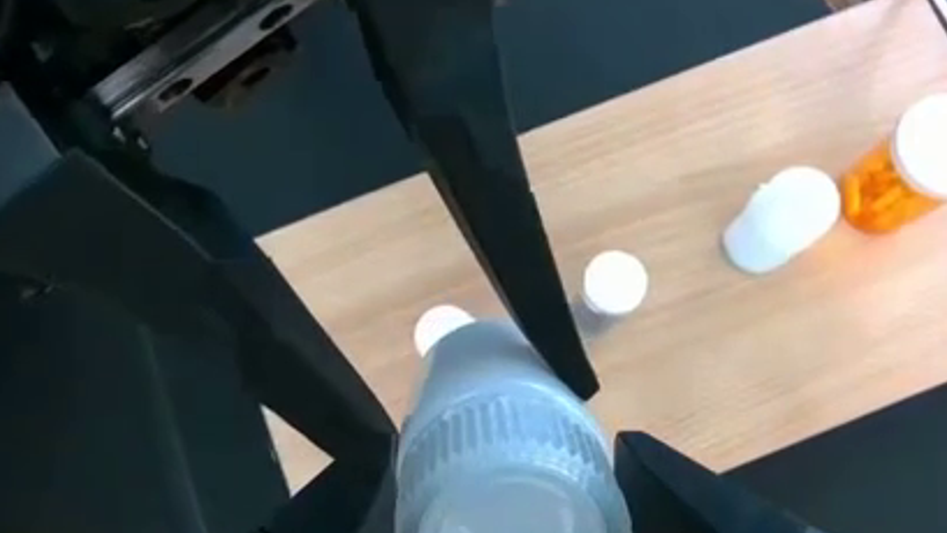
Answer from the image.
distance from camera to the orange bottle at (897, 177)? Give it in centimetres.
about 32.7 cm
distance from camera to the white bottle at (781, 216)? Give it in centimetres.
about 32.0 cm
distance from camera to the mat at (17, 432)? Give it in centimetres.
about 43.1 cm
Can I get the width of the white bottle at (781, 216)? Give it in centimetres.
about 3.5 cm
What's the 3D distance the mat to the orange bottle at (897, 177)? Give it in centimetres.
about 47.3 cm
